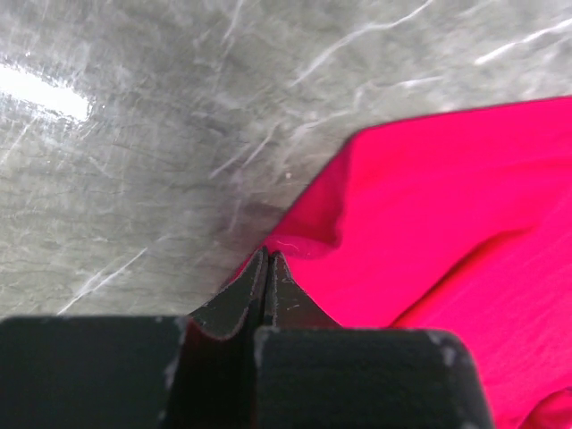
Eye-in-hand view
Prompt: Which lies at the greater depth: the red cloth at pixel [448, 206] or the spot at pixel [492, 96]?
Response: The red cloth at pixel [448, 206], by depth.

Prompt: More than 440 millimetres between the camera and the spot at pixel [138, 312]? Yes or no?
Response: No

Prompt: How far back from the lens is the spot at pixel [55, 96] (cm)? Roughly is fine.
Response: Approximately 13 centimetres.

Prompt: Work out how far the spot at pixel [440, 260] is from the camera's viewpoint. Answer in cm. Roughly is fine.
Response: The depth is 26 centimetres.

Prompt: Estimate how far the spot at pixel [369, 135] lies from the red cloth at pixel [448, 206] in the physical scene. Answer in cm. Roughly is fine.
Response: The distance is about 9 centimetres.

